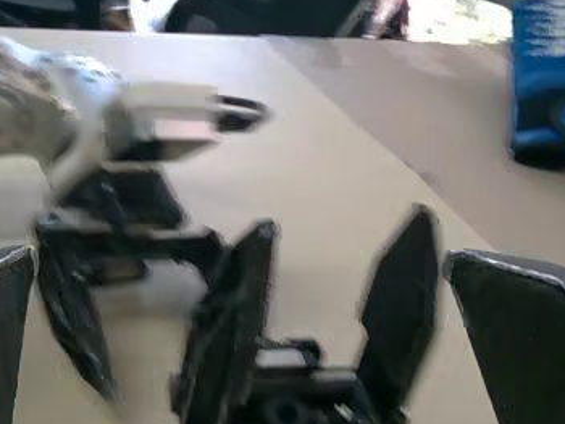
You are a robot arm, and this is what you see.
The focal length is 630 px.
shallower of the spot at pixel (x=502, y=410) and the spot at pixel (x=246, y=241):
The spot at pixel (x=502, y=410).
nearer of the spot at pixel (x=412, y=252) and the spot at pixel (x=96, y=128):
The spot at pixel (x=412, y=252).
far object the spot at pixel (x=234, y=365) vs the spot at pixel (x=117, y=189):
The spot at pixel (x=117, y=189).
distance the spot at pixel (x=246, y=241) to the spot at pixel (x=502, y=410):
88mm.
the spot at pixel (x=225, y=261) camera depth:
179mm.
